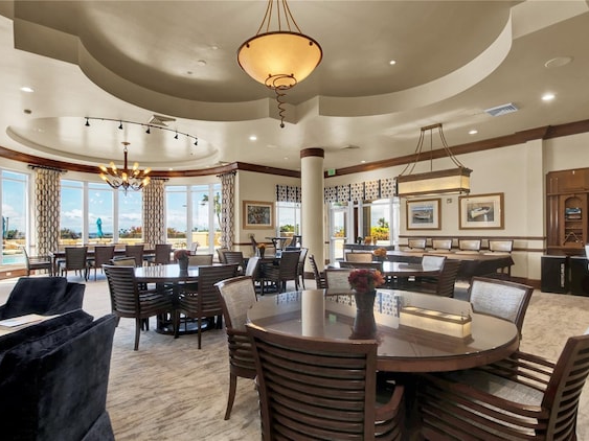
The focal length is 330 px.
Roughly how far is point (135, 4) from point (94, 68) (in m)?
1.46

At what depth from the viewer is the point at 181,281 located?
367 cm

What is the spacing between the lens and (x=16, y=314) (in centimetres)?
287

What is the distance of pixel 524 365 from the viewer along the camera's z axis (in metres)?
1.64

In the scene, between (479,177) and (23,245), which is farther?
(23,245)

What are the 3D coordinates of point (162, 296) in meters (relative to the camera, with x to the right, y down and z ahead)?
(-1.56, 0.90, 4.00)

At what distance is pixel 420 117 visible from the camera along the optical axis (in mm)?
5641

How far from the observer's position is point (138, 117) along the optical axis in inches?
225

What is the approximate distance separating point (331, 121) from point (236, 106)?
169 centimetres

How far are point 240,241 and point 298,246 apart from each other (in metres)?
1.95

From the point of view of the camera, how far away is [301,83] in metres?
5.05

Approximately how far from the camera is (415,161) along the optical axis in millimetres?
8065

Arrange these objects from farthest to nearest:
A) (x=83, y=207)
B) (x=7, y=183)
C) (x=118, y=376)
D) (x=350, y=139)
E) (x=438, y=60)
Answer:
(x=83, y=207) → (x=7, y=183) → (x=350, y=139) → (x=438, y=60) → (x=118, y=376)

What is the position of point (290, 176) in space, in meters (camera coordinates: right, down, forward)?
(-0.12, -1.48, 11.06)

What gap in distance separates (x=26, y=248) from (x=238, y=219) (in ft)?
19.2

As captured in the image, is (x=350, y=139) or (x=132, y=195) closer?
(x=350, y=139)

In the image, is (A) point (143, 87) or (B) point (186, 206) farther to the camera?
(B) point (186, 206)

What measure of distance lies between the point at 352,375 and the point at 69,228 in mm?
12115

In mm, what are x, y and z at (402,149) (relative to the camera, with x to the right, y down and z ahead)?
(2691, -1758, 8162)

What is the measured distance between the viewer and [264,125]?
6.16m

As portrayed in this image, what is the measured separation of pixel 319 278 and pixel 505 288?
2123mm

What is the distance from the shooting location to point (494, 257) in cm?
570

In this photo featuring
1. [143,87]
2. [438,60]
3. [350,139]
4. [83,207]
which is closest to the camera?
[438,60]
